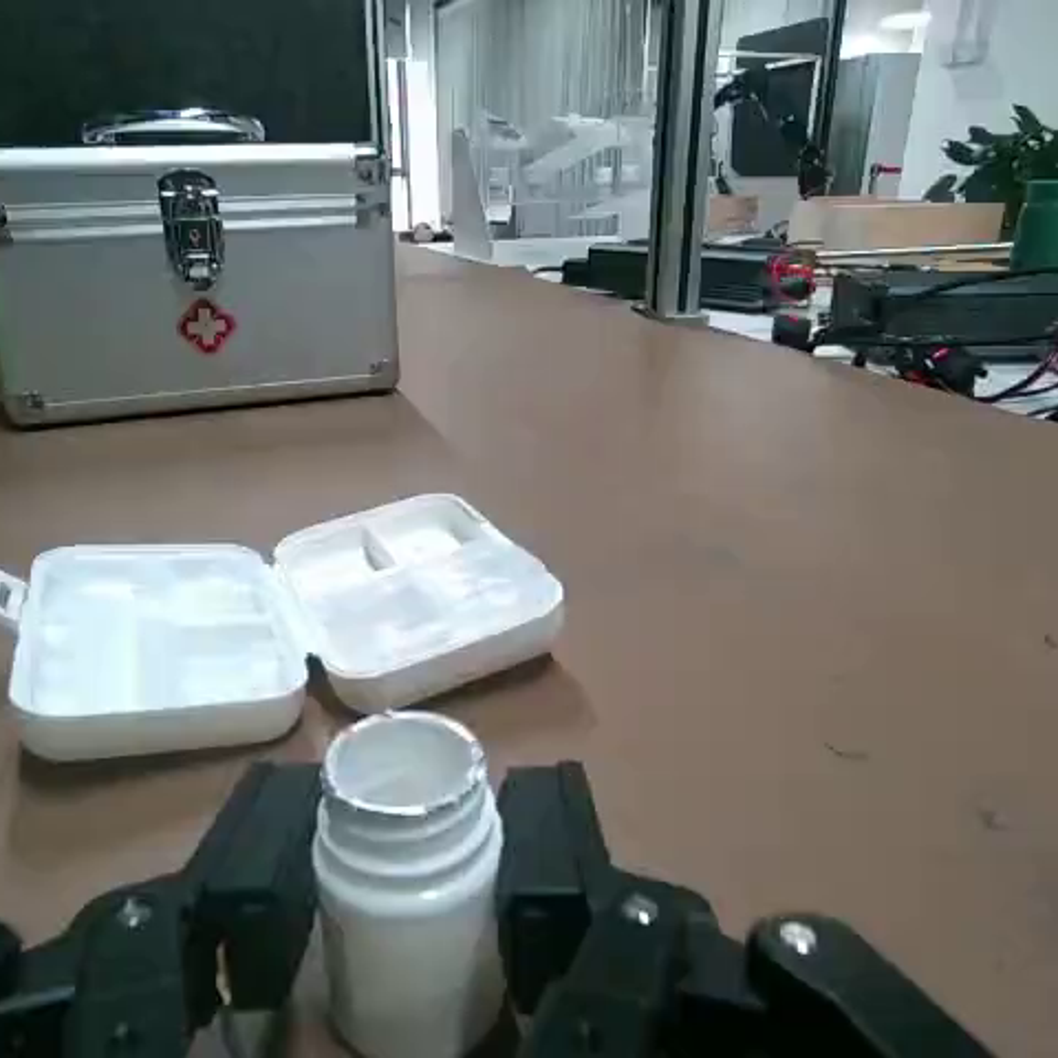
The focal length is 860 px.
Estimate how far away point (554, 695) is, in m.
0.251
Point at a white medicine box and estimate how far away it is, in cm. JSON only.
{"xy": [157, 649], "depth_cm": 25.0}
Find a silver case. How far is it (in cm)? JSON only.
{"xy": [82, 292], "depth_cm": 49.6}
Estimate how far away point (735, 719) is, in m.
0.237
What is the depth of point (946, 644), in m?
0.273
